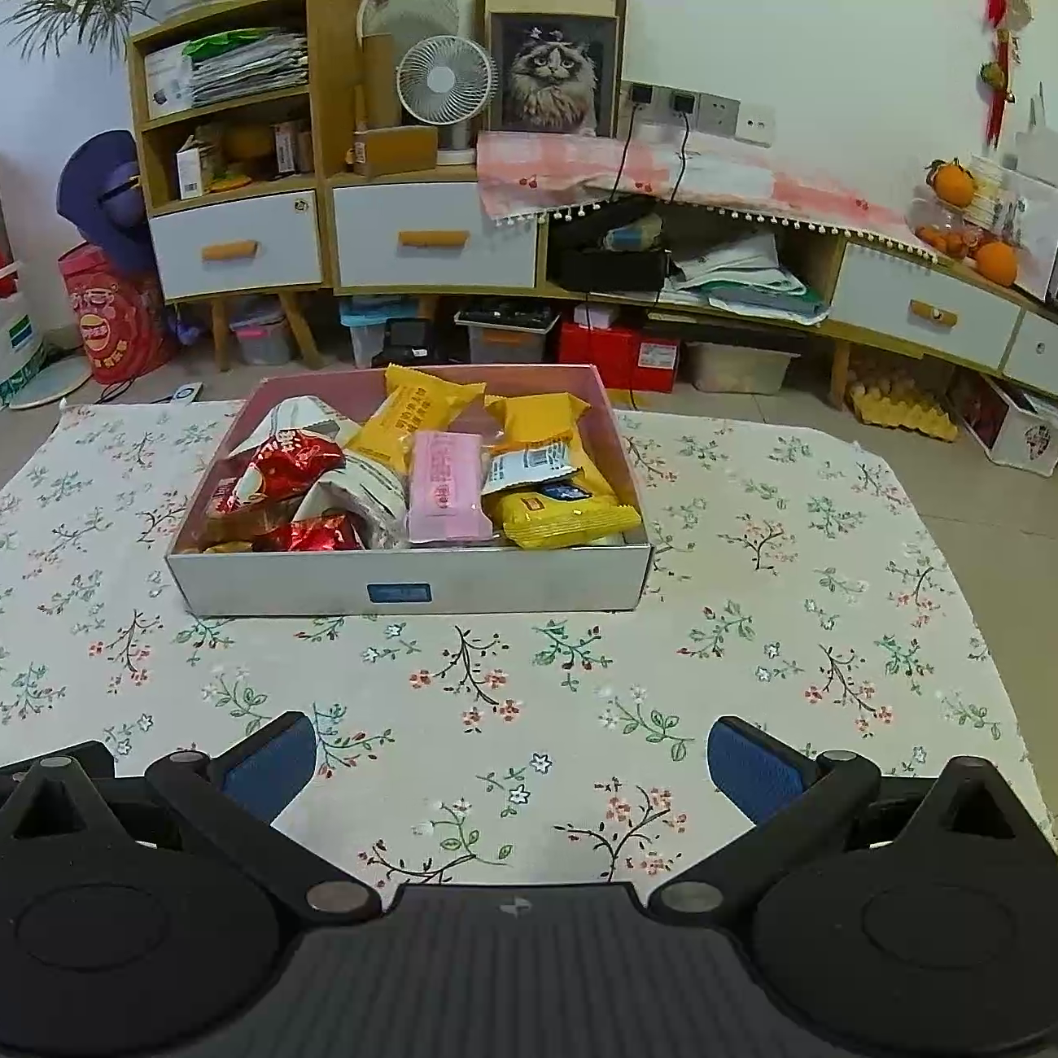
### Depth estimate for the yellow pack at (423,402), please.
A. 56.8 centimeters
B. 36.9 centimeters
B

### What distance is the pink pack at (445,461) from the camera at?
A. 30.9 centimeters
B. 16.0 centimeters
A

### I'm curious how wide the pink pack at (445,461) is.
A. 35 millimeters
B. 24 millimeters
A

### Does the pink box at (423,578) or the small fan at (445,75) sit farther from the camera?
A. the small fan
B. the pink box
A

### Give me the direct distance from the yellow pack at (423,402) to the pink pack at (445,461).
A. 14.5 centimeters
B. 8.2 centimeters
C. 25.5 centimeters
B

